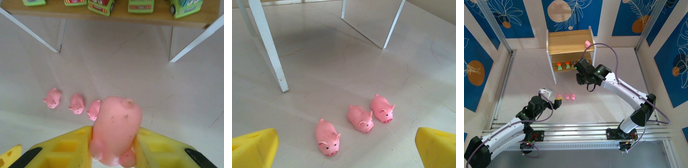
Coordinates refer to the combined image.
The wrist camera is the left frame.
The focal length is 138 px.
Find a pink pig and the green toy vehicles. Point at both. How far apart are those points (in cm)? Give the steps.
Pink pig: pixel (115, 130), depth ≈ 7.7 cm
Green toy vehicles: pixel (100, 6), depth ≈ 16.3 cm
Difference across the image ≈ 11.9 cm
Depth difference = 16.3 - 7.7 = 8.6 cm
Straight-line distance = √(difference across the image² + depth difference²) = √(11.9² + 8.6²) = 14.7 cm
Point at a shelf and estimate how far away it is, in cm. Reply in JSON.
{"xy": [115, 16], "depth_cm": 17.4}
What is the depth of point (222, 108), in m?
0.297
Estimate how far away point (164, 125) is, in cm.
30.6
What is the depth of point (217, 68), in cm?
30.7
